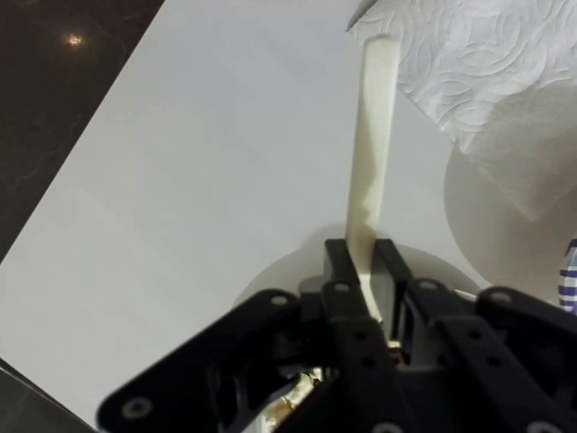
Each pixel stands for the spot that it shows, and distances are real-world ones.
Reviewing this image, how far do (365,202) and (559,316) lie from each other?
2.65 inches

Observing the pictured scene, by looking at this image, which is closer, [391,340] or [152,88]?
[391,340]

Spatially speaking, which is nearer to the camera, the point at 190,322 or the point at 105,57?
the point at 190,322

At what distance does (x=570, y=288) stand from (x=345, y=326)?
0.245 meters

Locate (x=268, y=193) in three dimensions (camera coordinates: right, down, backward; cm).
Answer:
(-1.4, -1.7, -32.4)

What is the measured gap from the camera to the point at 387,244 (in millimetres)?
164

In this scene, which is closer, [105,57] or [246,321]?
[246,321]

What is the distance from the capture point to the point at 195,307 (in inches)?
13.54

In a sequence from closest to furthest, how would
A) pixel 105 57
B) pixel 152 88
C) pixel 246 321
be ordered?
1. pixel 246 321
2. pixel 152 88
3. pixel 105 57

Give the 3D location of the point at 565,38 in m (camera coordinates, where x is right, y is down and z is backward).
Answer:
(0.179, -0.115, -0.290)

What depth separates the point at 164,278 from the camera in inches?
13.48

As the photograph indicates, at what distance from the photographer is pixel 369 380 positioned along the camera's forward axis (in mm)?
84

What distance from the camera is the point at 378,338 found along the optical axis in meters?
0.098

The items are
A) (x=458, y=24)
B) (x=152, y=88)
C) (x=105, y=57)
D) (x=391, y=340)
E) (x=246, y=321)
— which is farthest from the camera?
(x=105, y=57)

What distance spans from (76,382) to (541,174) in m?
0.393

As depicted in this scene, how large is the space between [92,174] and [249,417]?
27.8 centimetres

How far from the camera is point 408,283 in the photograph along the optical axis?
13.3 centimetres

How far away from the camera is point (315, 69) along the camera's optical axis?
0.310 meters

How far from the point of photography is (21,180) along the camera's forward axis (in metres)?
1.129

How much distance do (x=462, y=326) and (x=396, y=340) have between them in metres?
0.039

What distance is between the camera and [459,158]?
307mm

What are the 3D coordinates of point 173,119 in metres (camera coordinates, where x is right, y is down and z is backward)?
(-0.085, -0.072, -0.324)

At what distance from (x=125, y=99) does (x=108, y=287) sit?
0.482 feet
